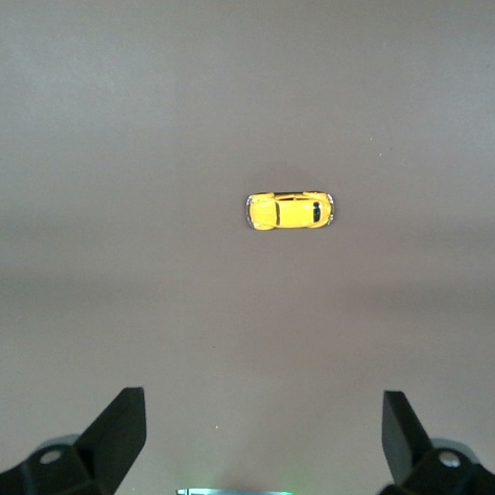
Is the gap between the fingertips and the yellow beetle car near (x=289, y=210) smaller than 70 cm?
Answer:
Yes.
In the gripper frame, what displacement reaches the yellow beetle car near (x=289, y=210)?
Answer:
0.9 cm right / 7.2 cm up / 35.6 cm forward.
